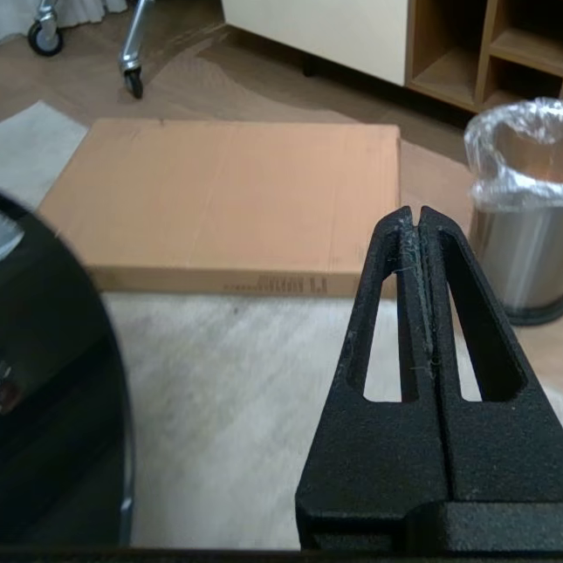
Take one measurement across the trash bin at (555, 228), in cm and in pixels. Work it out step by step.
True size ≈ 37.4 cm
Endpoints: (550, 98), (559, 317)
Apparent size = √((559 − 550)² + (317 − 98)²) = 219 px
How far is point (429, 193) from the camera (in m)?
1.276
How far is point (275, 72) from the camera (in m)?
1.635
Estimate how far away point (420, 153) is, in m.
1.376
